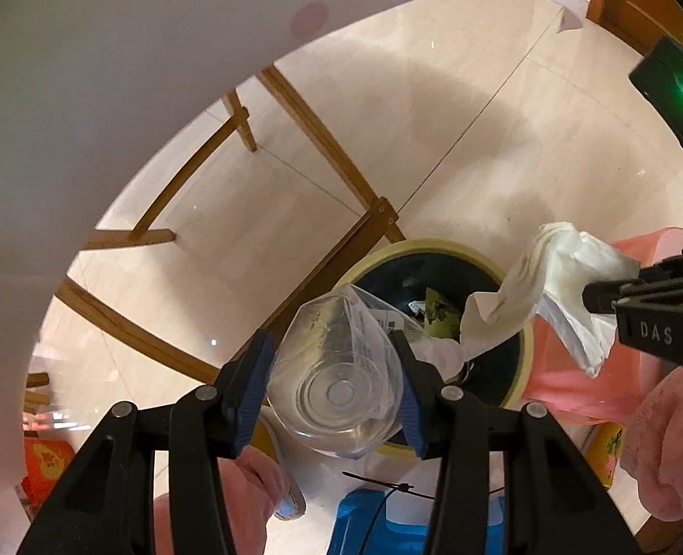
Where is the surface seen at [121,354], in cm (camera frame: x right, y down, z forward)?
(-67.0, 24.9, 70.4)

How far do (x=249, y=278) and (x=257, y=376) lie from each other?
624 millimetres

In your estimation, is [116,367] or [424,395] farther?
[116,367]

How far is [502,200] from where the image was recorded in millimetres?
553

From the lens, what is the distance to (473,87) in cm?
62.3

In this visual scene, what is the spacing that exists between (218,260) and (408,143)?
55.6cm

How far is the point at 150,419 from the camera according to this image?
65 millimetres

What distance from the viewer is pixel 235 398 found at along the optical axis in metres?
0.076

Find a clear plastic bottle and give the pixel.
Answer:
(339, 378)

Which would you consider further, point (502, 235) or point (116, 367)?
point (116, 367)

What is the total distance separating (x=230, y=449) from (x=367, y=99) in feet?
2.658

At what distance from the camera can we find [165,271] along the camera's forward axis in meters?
0.749

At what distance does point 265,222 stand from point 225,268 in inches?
6.19

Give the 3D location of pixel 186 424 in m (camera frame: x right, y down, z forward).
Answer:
(-0.039, 0.038, 0.061)

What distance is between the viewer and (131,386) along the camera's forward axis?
2.217ft

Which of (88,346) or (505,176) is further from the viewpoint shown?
(88,346)

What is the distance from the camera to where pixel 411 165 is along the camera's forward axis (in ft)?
2.019

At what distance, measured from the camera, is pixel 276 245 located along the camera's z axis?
69.4cm
